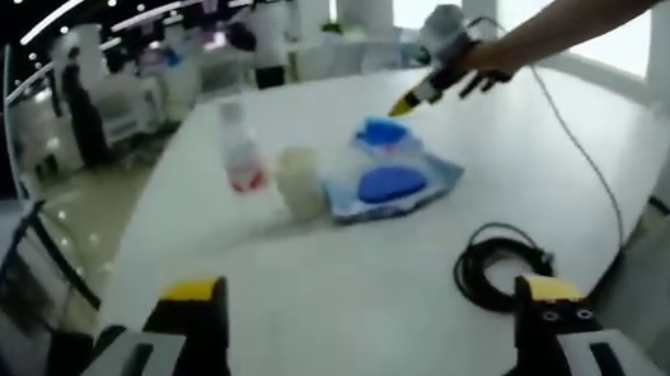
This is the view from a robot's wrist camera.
Query: Is the white cup less than 2 cm wide? (Y/N)
Result: N.
Query: Looking through the camera, how would the blue tissue pack at pixel <392, 177> have to move, left/right, up/down and forward/back, to end up at the plastic bottle at pixel <246, 167>? Answer in centimeters. A rough figure will do.
Result: 18 left, 2 up, 12 back
